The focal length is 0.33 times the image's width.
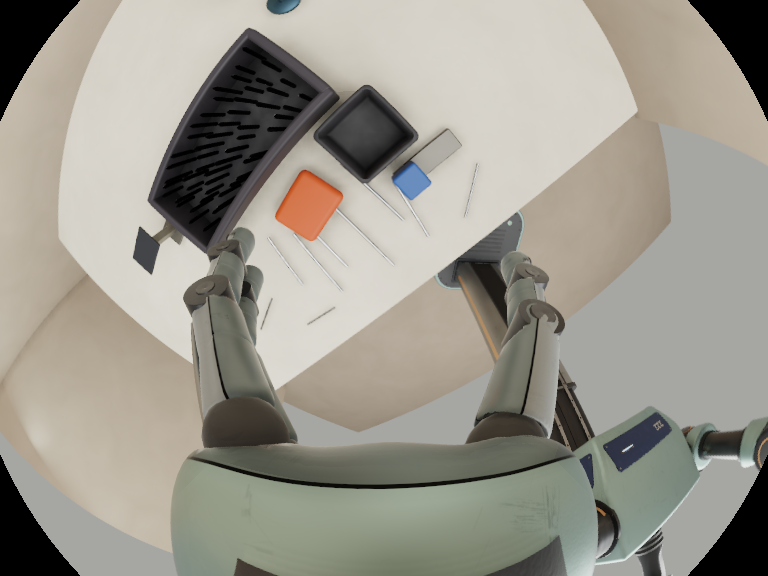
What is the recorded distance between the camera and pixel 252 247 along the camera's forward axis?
4.50 inches

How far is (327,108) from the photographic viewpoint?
1.062ft

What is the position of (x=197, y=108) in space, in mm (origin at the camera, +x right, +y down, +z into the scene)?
(-304, -292, 255)

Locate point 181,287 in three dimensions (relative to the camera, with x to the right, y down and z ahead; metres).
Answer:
(-0.588, -0.001, 0.568)

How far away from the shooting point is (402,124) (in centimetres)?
33.1

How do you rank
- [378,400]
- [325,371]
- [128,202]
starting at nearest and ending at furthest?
[128,202], [325,371], [378,400]

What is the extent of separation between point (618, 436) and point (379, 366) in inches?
70.47

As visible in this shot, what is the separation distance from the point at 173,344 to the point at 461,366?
2017mm

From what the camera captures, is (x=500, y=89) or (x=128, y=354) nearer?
(x=500, y=89)

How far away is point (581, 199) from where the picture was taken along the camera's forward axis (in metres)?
1.177

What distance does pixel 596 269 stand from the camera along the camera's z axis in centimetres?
149.1

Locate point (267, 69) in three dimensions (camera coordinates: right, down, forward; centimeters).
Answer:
(-20.0, -37.5, 28.4)

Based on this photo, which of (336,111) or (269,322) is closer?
(336,111)

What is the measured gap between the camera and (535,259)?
1.427 metres

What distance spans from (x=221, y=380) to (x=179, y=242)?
666 millimetres

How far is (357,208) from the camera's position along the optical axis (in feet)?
1.589

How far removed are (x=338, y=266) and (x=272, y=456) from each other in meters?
0.541

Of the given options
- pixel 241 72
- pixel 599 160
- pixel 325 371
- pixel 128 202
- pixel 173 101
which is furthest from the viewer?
pixel 325 371

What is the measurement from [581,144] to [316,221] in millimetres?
624

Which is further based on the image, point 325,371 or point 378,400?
point 378,400

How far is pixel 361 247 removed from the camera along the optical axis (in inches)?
21.08

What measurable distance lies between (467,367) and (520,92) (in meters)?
2.058

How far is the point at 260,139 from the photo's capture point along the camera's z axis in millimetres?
360
